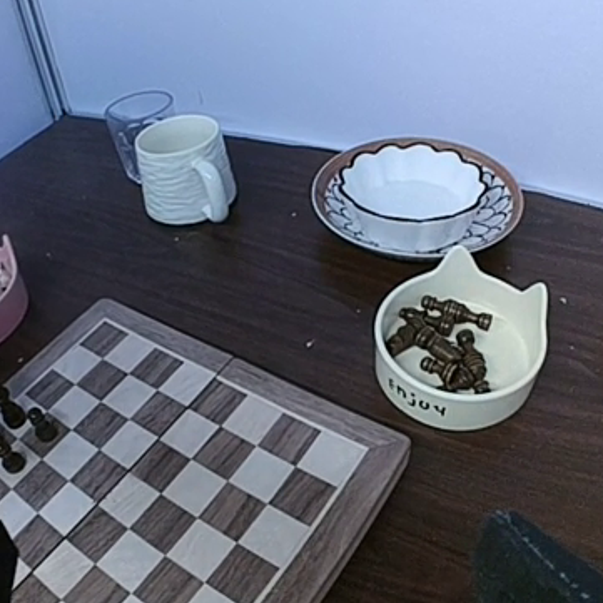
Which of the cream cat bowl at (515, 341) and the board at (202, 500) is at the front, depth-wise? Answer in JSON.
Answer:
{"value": "board"}
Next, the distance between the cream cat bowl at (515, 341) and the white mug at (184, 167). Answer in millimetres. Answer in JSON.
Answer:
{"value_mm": 343}
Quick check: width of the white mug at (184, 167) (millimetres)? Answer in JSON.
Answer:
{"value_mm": 91}
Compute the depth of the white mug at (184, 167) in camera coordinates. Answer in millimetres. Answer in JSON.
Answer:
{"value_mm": 553}
